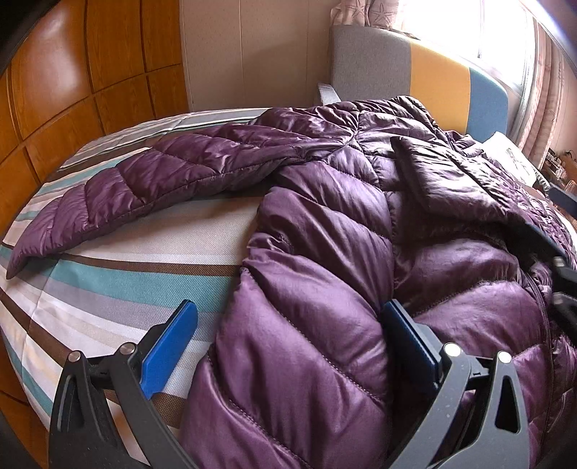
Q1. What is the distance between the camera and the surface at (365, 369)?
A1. 7.8 cm

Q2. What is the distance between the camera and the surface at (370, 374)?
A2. 7.7 cm

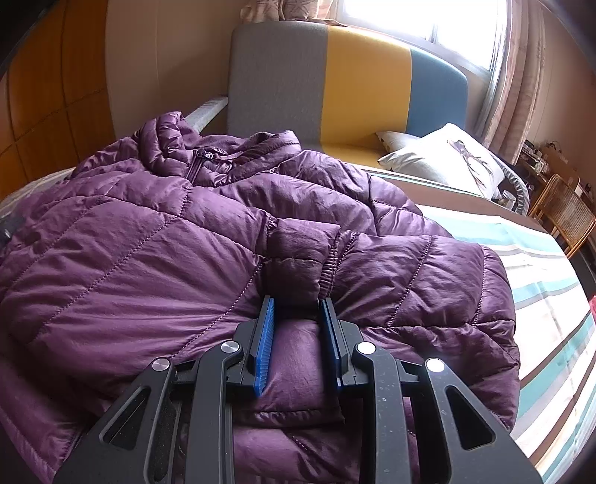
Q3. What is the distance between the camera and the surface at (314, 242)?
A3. 12.8 cm

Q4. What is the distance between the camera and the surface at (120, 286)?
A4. 8.9 cm

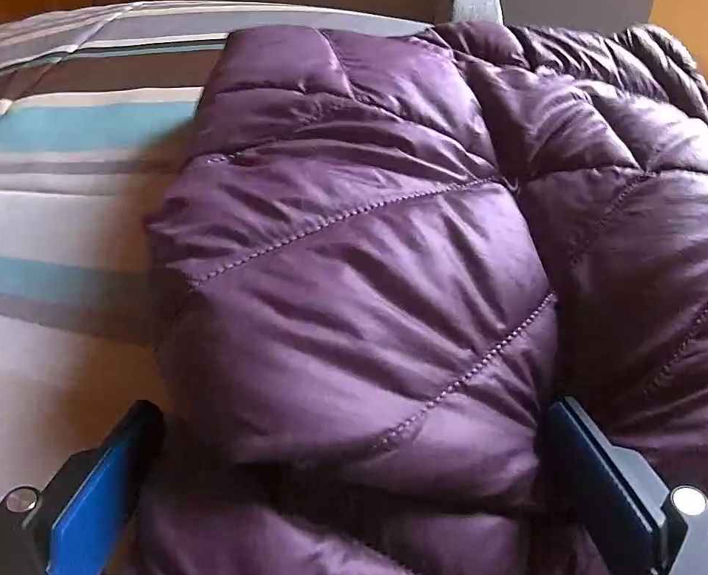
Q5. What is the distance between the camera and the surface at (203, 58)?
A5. 23.5 cm

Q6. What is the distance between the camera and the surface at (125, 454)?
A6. 8.6 cm

